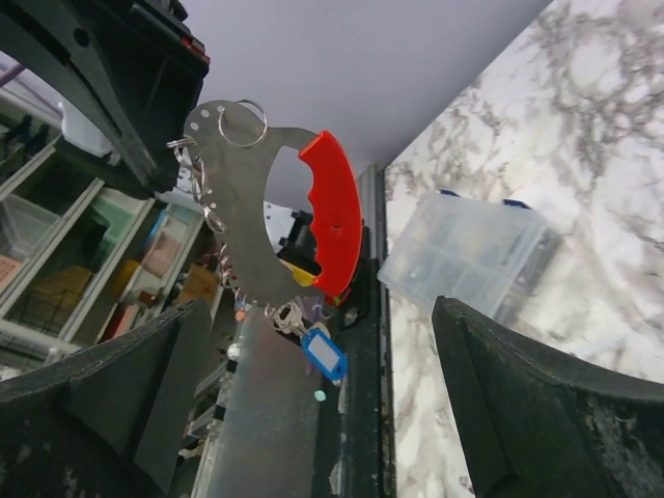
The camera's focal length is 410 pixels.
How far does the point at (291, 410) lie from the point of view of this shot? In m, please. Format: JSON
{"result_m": 0.658}
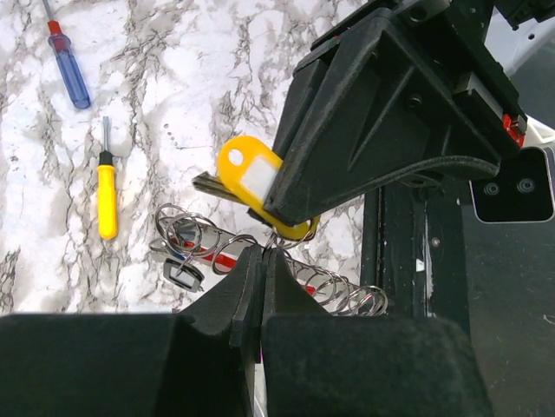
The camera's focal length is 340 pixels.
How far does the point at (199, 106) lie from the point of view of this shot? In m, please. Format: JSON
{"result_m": 0.446}
